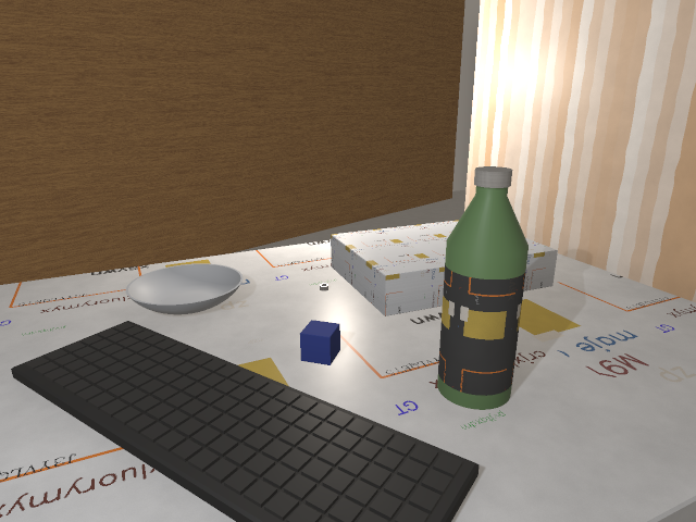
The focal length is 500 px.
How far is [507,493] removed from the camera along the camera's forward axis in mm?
356

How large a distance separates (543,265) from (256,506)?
53.2 cm

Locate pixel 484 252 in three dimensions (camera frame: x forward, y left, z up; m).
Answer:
(0.402, -0.111, 0.007)

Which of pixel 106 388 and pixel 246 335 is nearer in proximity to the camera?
pixel 106 388

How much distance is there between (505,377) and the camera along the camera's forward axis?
0.444m

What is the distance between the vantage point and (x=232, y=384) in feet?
1.503

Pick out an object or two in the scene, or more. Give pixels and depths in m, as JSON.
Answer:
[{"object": "keyboard", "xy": [246, 434], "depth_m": 0.392}, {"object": "bowl", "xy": [185, 288], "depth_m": 0.710}, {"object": "bottle", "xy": [482, 297], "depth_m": 0.413}, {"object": "block", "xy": [320, 342], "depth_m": 0.515}]

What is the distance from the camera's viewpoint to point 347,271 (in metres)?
0.739

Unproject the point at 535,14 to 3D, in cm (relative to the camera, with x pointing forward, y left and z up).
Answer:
(84.2, -31.8, 41.8)

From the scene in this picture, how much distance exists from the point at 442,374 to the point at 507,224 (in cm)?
15.5

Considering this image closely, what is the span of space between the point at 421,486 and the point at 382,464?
0.033m

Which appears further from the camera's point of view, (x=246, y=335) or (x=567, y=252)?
(x=567, y=252)

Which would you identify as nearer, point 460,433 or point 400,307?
point 460,433

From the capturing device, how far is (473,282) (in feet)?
1.353

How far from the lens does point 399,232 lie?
800mm

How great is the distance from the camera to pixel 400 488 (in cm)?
33.8

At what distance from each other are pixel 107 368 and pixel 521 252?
15.83 inches

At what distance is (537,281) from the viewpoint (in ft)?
2.338
